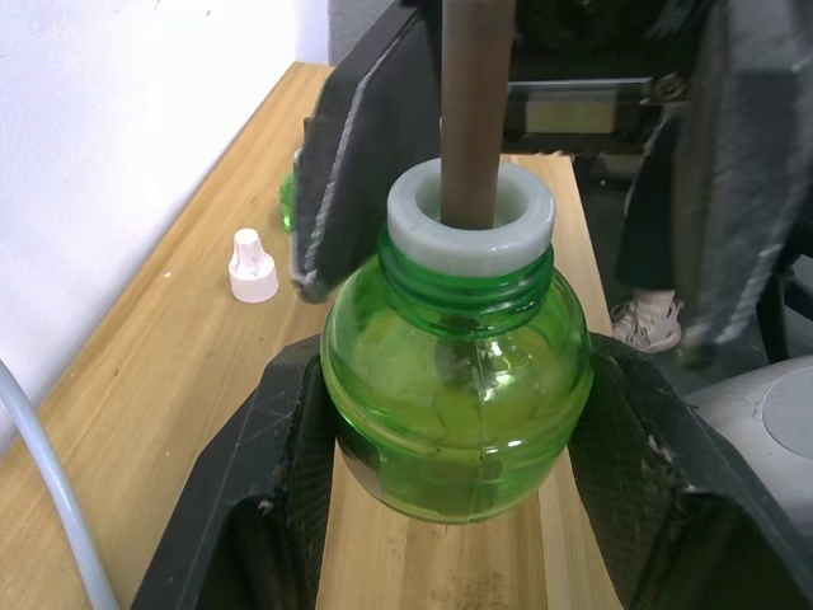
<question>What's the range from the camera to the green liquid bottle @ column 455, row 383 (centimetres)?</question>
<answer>6.8</answer>
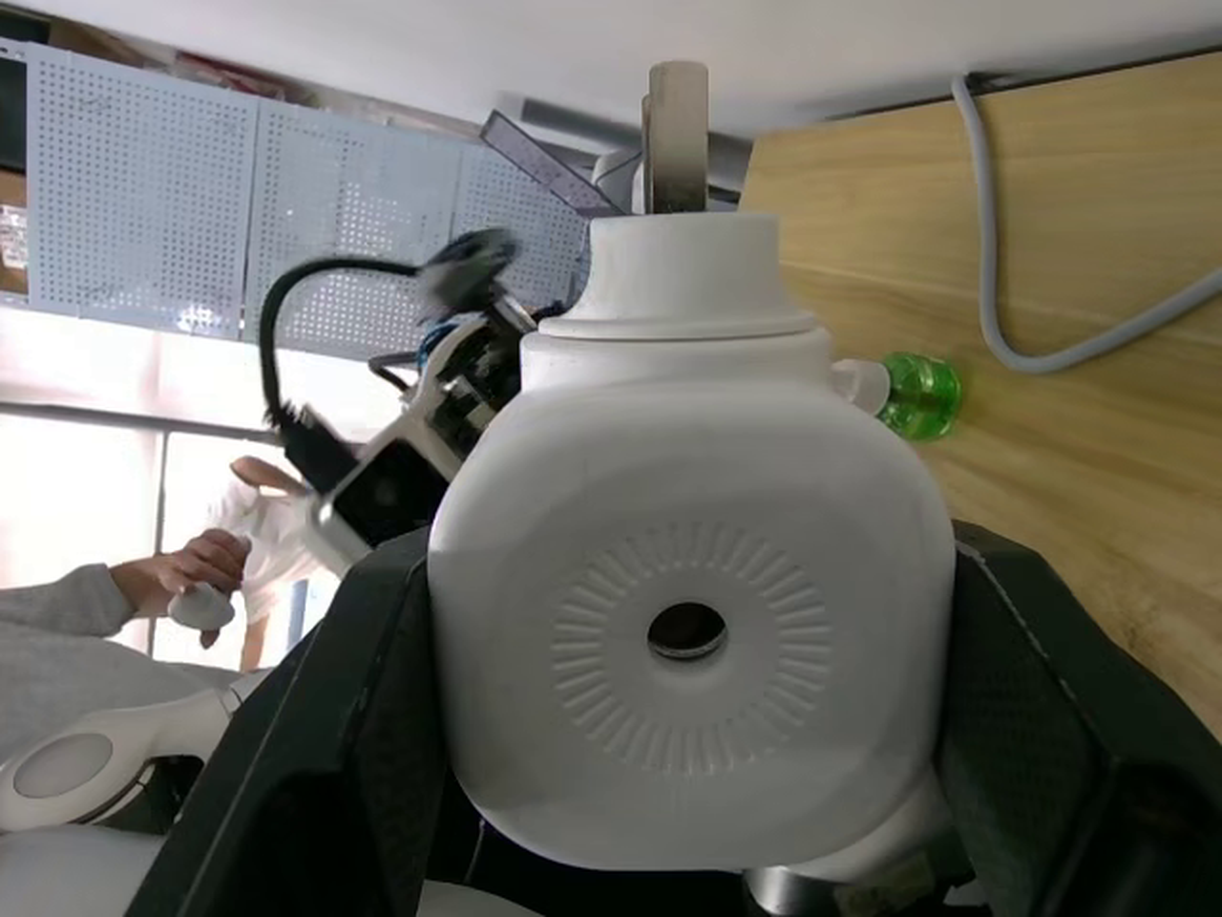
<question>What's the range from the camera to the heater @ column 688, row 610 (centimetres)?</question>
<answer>8.1</answer>
